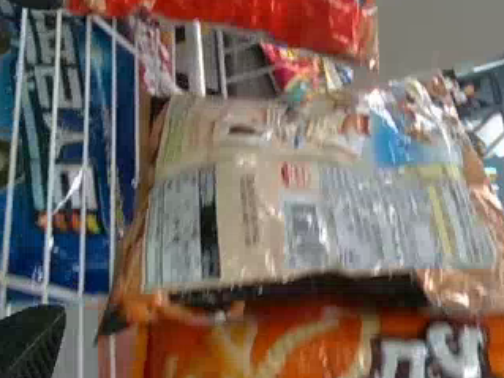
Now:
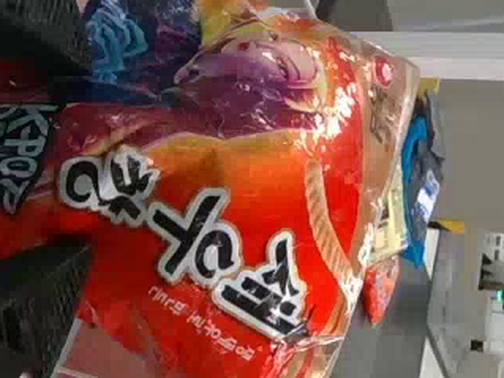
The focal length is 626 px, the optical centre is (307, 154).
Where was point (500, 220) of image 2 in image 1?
[407, 70]
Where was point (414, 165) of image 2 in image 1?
hidden
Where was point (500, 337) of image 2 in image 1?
hidden
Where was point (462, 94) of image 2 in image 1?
out of view
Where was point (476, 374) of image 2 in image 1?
hidden
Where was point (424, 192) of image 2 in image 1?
hidden
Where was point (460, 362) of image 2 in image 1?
hidden
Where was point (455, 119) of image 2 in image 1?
out of view
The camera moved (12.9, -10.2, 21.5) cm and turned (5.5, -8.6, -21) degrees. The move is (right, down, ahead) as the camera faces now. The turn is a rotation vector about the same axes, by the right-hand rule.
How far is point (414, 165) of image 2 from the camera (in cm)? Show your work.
In image 1: hidden, so can't triangulate
Depth by eye ≈ 141.1 cm
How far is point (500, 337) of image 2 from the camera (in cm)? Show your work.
In image 1: hidden, so can't triangulate
Depth by eye ≈ 678.9 cm
